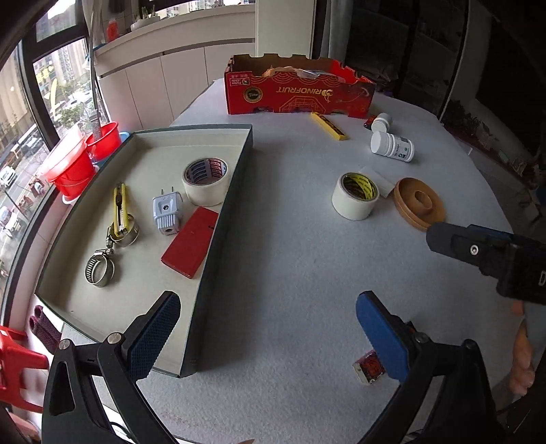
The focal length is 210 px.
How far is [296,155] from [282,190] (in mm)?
74

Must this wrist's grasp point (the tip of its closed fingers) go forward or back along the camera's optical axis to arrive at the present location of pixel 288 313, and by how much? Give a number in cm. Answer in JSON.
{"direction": "forward", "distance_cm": 2.9}

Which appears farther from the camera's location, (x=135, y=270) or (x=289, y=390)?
(x=135, y=270)

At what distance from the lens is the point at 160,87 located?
93.8cm

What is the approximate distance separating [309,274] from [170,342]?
0.132 m

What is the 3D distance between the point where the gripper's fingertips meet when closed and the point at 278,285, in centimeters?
4.4

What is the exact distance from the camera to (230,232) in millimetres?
202

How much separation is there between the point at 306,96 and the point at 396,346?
39.6cm

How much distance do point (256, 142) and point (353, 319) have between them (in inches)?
10.26

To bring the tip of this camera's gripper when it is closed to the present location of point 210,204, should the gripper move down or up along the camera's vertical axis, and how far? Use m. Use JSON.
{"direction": "up", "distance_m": 0.065}

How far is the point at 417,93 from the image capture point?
0.964m

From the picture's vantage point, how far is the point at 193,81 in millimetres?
928

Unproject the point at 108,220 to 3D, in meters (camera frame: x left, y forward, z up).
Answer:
(0.195, 0.202, 0.015)

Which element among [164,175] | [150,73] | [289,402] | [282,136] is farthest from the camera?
[150,73]

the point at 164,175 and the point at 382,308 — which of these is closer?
the point at 382,308

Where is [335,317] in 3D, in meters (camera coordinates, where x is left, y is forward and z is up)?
(-0.056, 0.158, -0.069)

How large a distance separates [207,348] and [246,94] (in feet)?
1.238

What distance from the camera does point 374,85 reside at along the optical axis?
11.55 inches

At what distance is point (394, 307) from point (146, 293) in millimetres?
226

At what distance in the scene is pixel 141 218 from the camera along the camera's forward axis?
204mm

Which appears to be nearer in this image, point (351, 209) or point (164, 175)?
point (351, 209)

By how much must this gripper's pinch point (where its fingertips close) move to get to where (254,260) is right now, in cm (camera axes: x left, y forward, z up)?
(1.1, 5.5, 1.0)

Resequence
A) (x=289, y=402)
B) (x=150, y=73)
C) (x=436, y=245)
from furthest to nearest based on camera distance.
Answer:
(x=150, y=73), (x=289, y=402), (x=436, y=245)

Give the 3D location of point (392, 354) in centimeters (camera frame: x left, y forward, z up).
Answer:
(-5.1, 6.4, -5.0)

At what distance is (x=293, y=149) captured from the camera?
0.923 ft

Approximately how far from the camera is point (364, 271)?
0.181 metres

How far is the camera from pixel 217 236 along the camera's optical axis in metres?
0.168
